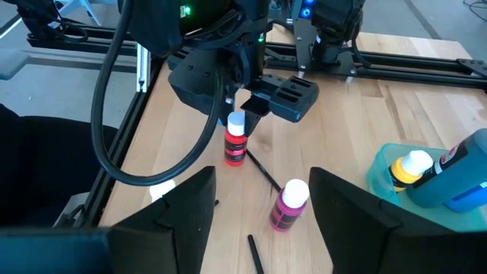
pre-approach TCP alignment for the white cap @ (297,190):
right by 1.9 inches, down by 3.7 inches
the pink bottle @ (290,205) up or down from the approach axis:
down
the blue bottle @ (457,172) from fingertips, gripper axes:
right by 10.2 inches, down by 3.7 inches, forward by 6.9 inches
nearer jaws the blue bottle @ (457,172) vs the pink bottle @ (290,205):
the pink bottle
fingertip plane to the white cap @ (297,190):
5.3 inches
